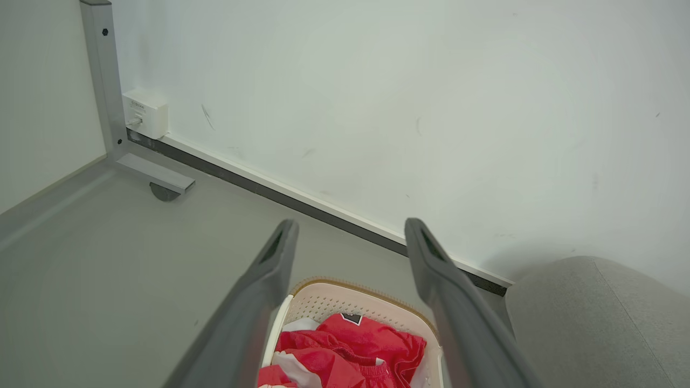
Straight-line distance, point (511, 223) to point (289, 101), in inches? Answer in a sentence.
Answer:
The distance from point (511, 223) to point (289, 101) is 24.8 inches.
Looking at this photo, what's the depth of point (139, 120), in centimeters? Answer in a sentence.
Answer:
Seen from the camera, point (139, 120) lies at a depth of 61.8 centimeters.
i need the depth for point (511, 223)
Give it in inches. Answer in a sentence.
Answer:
From where the picture was taken, point (511, 223) is about 26.6 inches away.
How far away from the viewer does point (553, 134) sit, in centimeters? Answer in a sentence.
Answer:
In camera coordinates, point (553, 134) has a depth of 52.9 centimeters.
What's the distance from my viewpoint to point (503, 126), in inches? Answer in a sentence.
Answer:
From where the picture was taken, point (503, 126) is about 21.1 inches away.
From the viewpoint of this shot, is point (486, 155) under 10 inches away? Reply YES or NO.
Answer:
NO
